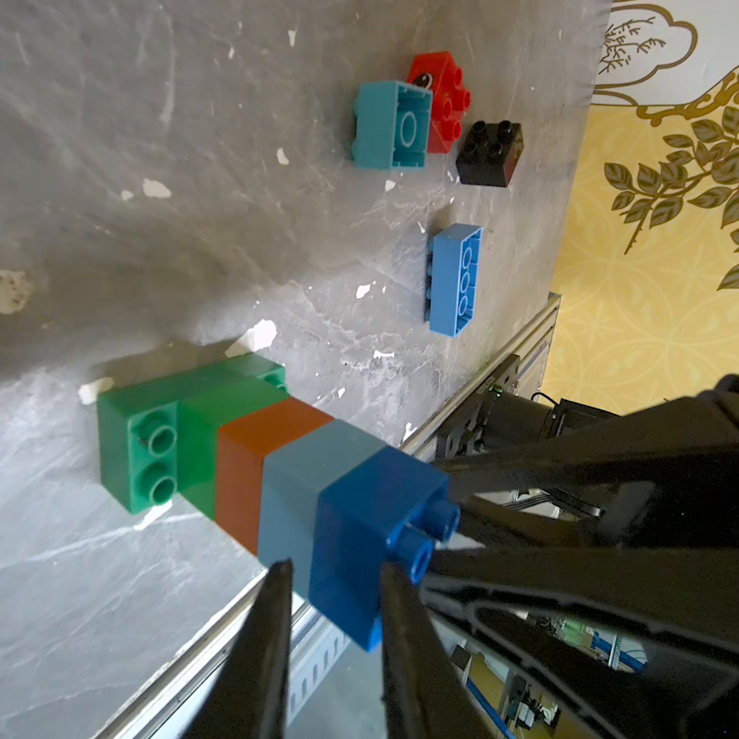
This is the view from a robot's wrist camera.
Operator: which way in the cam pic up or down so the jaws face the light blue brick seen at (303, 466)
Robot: up
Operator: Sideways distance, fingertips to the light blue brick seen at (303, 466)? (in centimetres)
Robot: left by 0.7
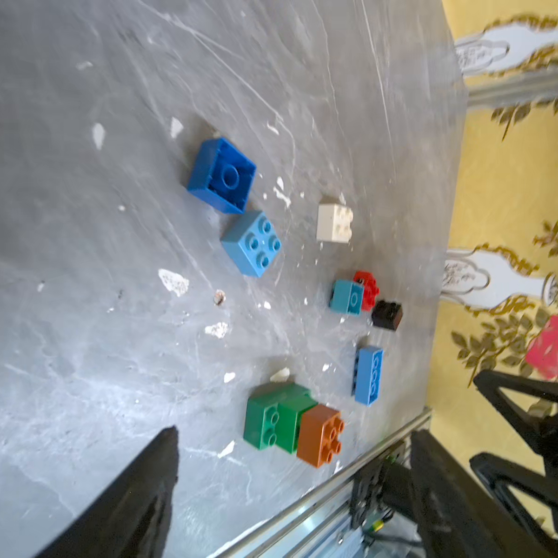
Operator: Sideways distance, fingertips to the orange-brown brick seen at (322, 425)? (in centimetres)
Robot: right by 2.4
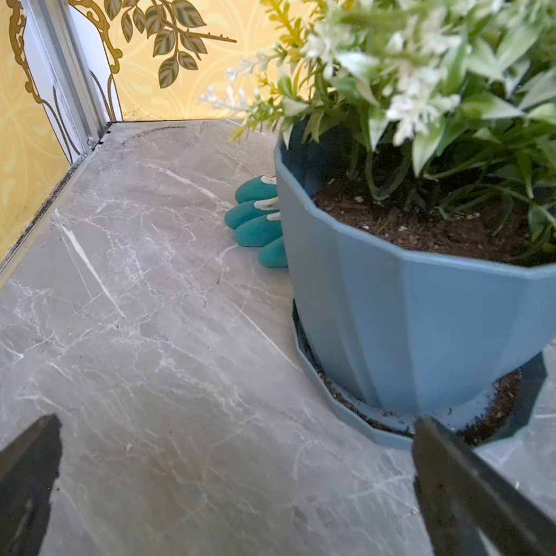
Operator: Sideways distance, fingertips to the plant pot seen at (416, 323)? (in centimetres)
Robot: right by 6.2
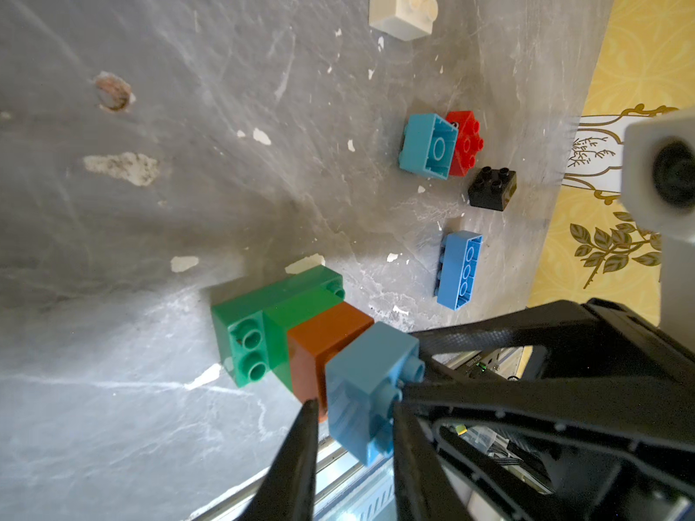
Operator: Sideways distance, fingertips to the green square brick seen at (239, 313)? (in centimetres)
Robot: left by 4.8
